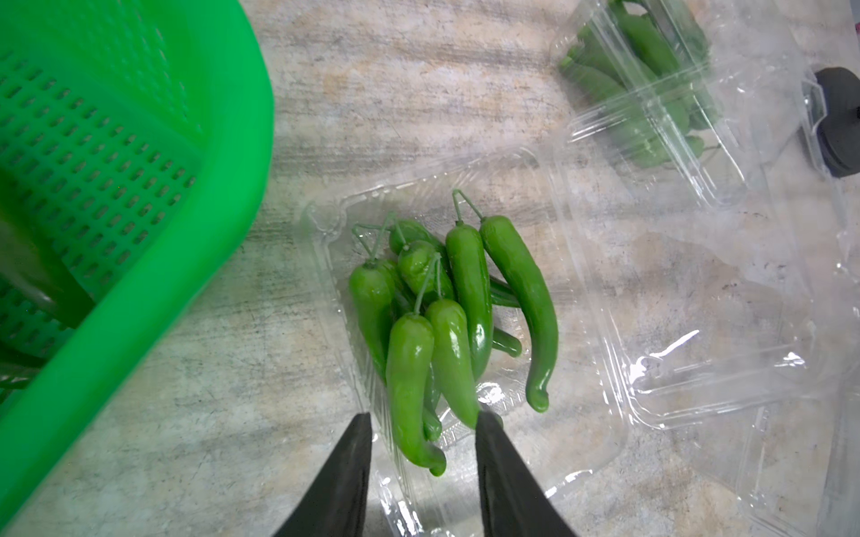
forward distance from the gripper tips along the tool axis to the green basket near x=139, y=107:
10.6 cm
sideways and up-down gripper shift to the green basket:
14.5 cm left, 8.5 cm up
